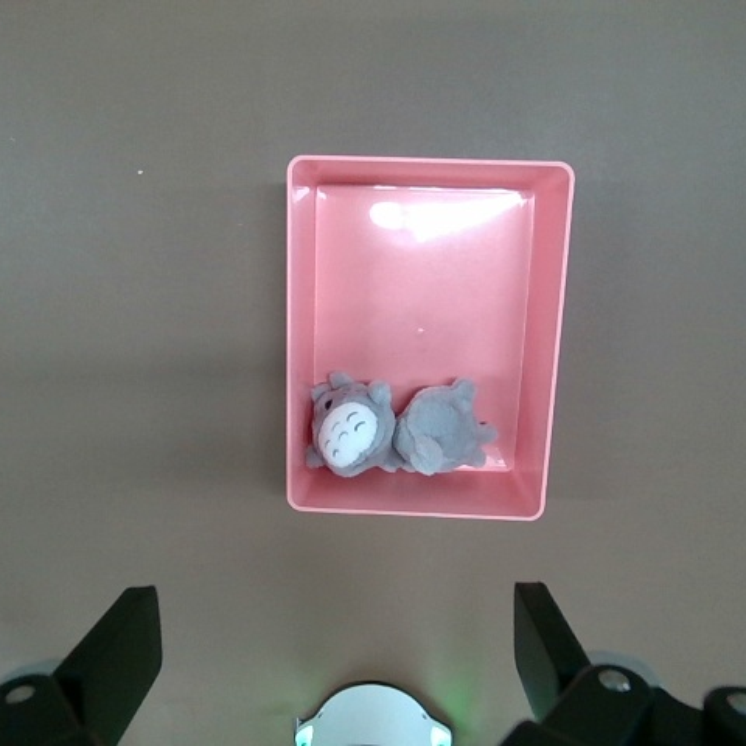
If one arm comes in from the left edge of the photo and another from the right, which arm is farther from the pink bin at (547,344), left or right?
Left.

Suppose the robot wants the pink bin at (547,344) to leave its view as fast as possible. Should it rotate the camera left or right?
Left.

